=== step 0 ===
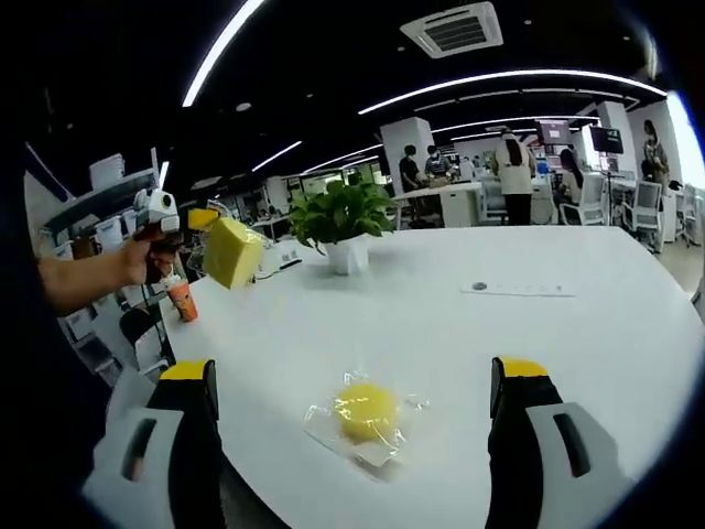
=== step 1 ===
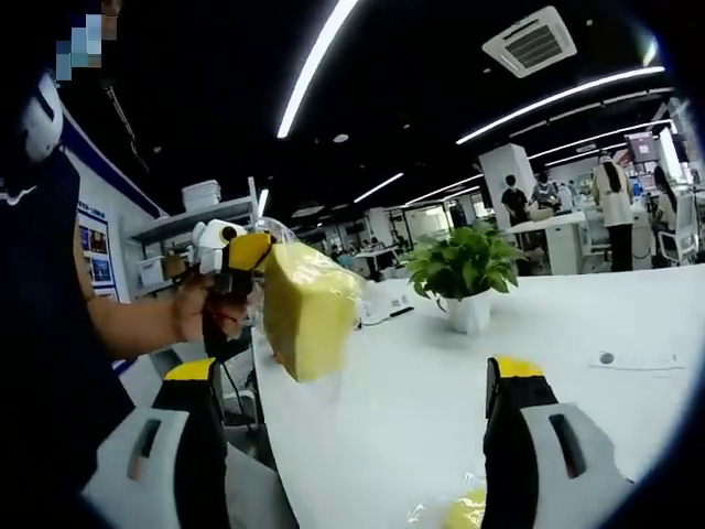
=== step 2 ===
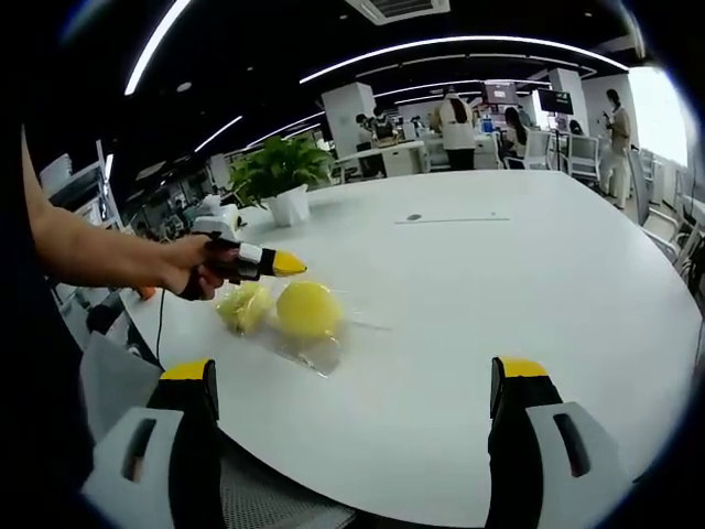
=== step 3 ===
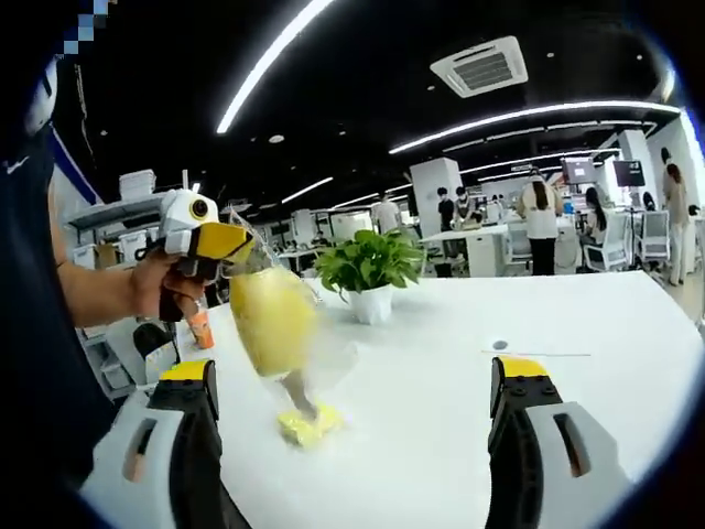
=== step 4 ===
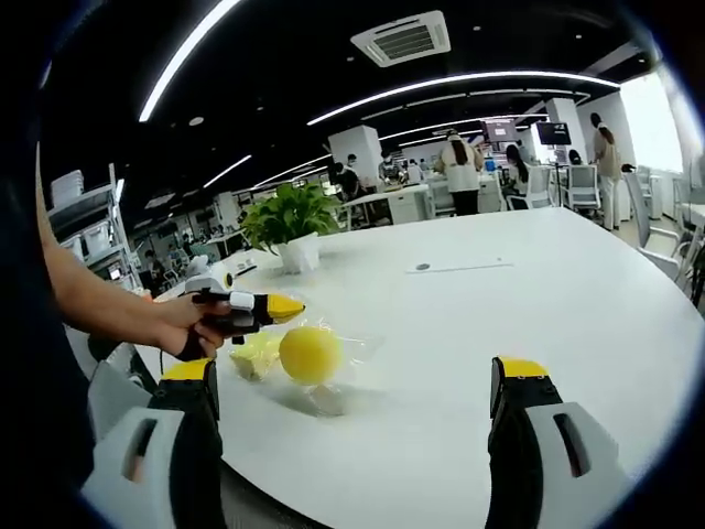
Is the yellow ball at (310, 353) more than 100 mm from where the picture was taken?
yes
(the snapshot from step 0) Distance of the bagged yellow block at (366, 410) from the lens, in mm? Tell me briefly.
About 246 mm.
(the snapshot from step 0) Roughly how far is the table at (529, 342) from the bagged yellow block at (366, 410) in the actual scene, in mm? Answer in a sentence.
I'd say 295 mm.
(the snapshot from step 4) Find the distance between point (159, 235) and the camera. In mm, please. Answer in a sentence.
Its depth is about 4504 mm.
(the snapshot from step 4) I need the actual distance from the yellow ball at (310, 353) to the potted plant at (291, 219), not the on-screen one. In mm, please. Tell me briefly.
About 547 mm, straight-line.
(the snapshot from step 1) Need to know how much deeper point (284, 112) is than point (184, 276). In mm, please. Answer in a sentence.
The gap is 1834 mm.
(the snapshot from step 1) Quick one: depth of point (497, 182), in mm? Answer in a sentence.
It's 4532 mm away.
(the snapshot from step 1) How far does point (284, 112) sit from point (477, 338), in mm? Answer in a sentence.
My estimate is 2581 mm.
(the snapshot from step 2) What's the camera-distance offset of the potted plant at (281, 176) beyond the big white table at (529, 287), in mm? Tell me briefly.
By about 435 mm.
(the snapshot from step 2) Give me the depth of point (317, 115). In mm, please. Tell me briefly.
Roughly 5061 mm.
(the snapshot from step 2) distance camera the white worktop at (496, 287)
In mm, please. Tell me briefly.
Depth: 300 mm.
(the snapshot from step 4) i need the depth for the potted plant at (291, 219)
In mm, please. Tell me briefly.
Looks like 727 mm.
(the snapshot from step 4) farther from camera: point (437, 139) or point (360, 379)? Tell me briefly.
point (437, 139)
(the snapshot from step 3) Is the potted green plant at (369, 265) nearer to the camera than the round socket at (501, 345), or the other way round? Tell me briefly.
The round socket, by the look of it.
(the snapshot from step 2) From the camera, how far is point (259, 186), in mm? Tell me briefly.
Close to 724 mm.
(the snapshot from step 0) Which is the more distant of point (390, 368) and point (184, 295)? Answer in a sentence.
My answer is point (184, 295).
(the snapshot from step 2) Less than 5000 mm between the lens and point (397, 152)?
yes
